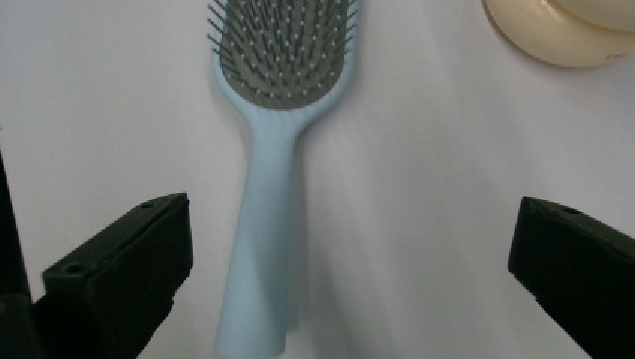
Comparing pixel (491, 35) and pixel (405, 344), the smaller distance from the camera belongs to pixel (405, 344).
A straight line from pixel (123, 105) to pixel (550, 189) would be 23.5 cm long.
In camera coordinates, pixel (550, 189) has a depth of 17.6 cm.
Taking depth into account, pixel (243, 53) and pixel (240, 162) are 5.5 cm apart.
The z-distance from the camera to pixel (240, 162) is 17.1 cm.
